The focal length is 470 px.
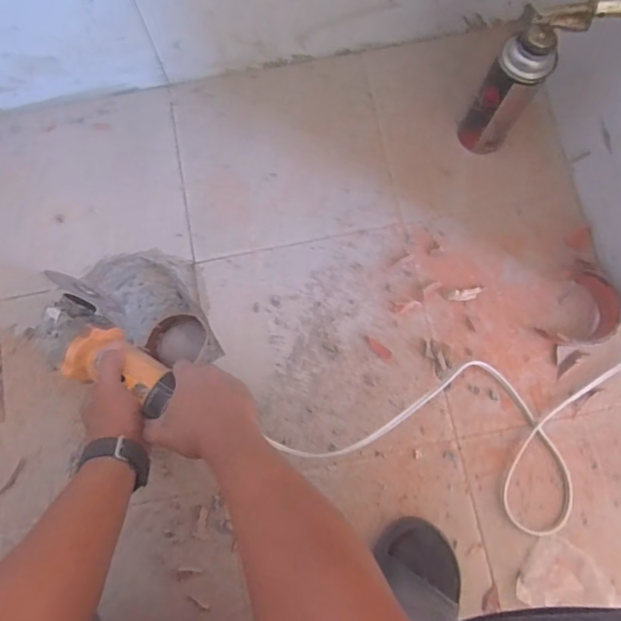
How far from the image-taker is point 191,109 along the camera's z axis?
27.67 inches

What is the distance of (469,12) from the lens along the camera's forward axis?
0.71 metres

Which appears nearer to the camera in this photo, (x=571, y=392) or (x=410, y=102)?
(x=571, y=392)

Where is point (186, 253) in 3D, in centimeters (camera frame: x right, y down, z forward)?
(-17.6, -8.1, 66.0)

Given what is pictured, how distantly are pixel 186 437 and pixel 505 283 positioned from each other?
461mm

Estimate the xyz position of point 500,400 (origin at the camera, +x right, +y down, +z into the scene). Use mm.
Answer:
(246, 117, 606)

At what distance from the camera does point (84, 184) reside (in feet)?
2.23

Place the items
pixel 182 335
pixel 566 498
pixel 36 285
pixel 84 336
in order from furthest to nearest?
pixel 182 335, pixel 36 285, pixel 566 498, pixel 84 336

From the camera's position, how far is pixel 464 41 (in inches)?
29.08

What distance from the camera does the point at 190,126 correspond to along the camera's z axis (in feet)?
2.28

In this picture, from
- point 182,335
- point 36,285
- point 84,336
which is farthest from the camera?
point 182,335

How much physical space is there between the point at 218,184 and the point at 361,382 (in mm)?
347

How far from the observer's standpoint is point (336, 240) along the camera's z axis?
25.82 inches

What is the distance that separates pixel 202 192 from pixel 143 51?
0.673ft

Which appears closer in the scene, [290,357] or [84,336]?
[84,336]

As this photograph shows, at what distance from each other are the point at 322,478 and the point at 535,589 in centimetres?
27.8

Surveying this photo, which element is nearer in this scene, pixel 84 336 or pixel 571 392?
pixel 84 336

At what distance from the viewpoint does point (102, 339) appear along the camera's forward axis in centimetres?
52.7

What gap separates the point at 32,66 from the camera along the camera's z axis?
2.076 feet

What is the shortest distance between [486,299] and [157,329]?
1.592 ft

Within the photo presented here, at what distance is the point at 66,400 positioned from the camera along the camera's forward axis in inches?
24.12

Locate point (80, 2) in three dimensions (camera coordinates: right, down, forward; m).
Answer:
(-0.273, -0.366, 0.554)

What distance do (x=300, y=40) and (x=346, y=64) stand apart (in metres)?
0.09
